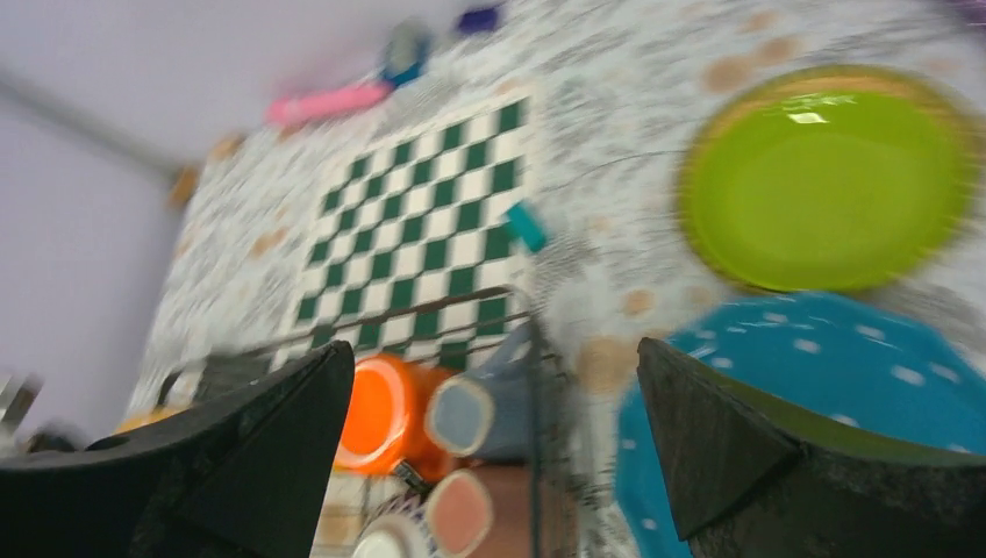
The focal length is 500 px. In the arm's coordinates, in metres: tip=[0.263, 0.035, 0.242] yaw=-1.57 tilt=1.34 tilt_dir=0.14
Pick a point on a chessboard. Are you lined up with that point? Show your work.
Chessboard: pixel (412, 244)
Where the gripper would land, going straight down: (683, 438)
Error right in the picture ≈ -0.248 m
Error up in the picture ≈ 0.219 m
Picture right, in the arm's axes = (cos(yaw), sin(yaw)) = (cos(-1.57), sin(-1.57)) = (0.001, -1.000)
Picture up, in the arm's axes = (-sin(yaw), cos(yaw)) = (1.000, 0.001)
Move = error right × picture right + error up × picture up = -0.248 × (0.001, -1.000) + 0.219 × (1.000, 0.001) = (0.219, 0.248) m
New position = tip + move = (0.263, 0.035) + (0.219, 0.248) = (0.482, 0.283) m
Distance to move = √(0.219² + 0.248²) = 0.331 m
Lined up (within 0.02 m)? 0.331 ≥ 0.02, so no
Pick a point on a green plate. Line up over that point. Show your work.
Green plate: pixel (830, 171)
Where the gripper would land, going straight down: (683, 438)
Error right in the picture ≈ 0.124 m
Error up in the picture ≈ 0.158 m
Picture right, in the arm's axes = (cos(yaw), sin(yaw)) = (cos(-1.57), sin(-1.57)) = (0.001, -1.000)
Picture up, in the arm's axes = (-sin(yaw), cos(yaw)) = (1.000, 0.001)
Move = error right × picture right + error up × picture up = 0.124 × (0.001, -1.000) + 0.158 × (1.000, 0.001) = (0.158, -0.124) m
New position = tip + move = (0.263, 0.035) + (0.158, -0.124) = (0.421, -0.089) m
Distance to move = √(0.158² + (-0.124)²) = 0.201 m
Lined up to begin with (within 0.02 m)? 0.201 ≥ 0.02, so no
